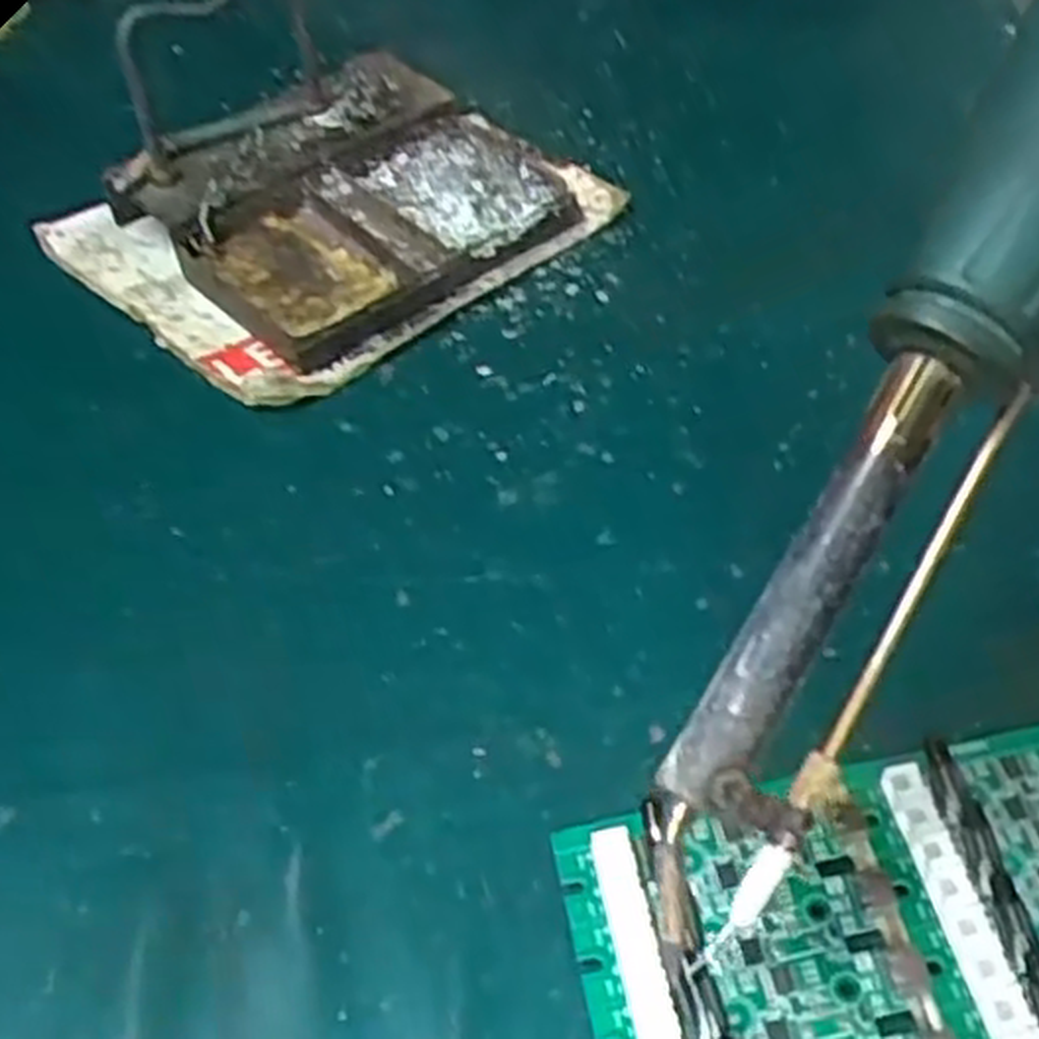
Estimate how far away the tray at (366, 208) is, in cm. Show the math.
Endpoints: (35, 235), (626, 194)
True size: about 18.8 cm
Size in pixels = sqrt((626 - 35)^2 + (235 - 194)^2) = 592 px
Focal length: about 1180 px
Distance = focal length * true size / size in pixels = 1180 * 18.8 / 592 = 37.5 cm
